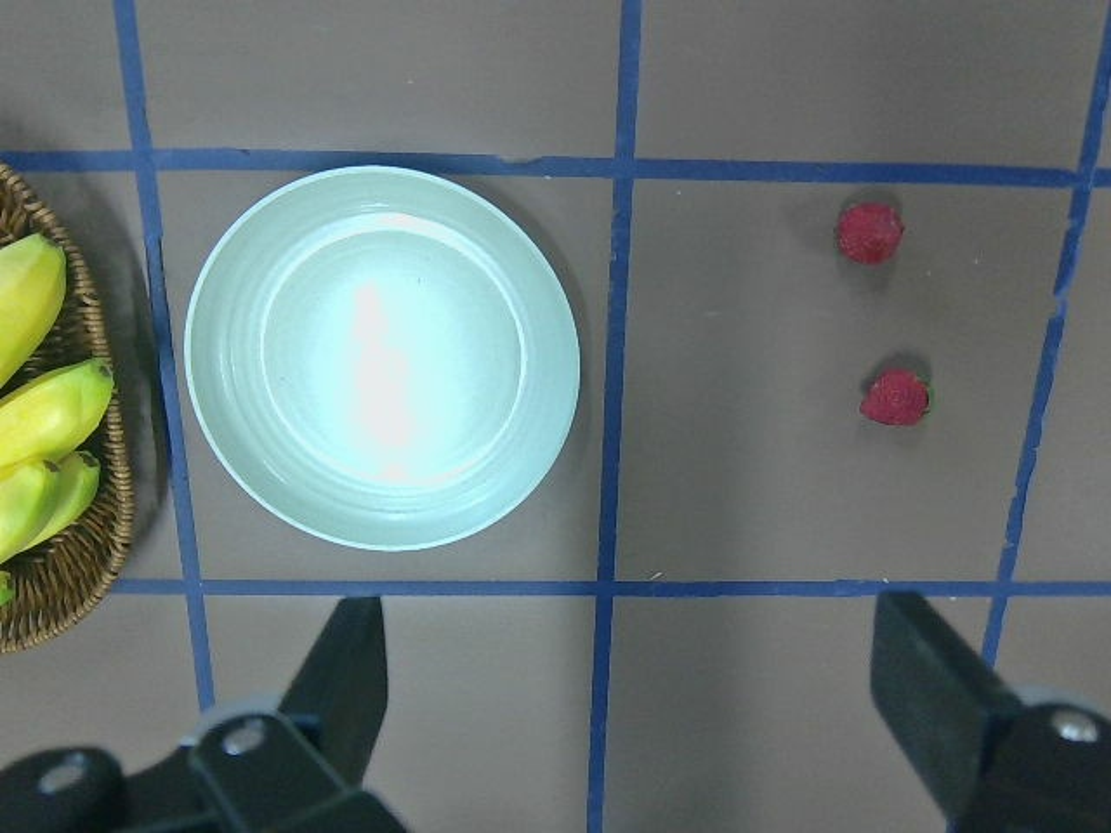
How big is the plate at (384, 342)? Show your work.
Real size: about 19.5 cm
Edge pixels: (186, 358), (578, 358)
Size in pixels = 578 - 186 = 392 px
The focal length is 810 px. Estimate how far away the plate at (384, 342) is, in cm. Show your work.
Depth = focal length * real size / size in pixels = 810 * 19.5 / 392 = 40.3 cm
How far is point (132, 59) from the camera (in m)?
0.384
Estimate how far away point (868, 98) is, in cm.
39.9
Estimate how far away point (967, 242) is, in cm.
42.2
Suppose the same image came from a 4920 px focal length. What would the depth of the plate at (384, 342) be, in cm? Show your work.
Depth = focal length * real size / size in pixels = 4920 * 19.5 / 392 = 244.7 cm
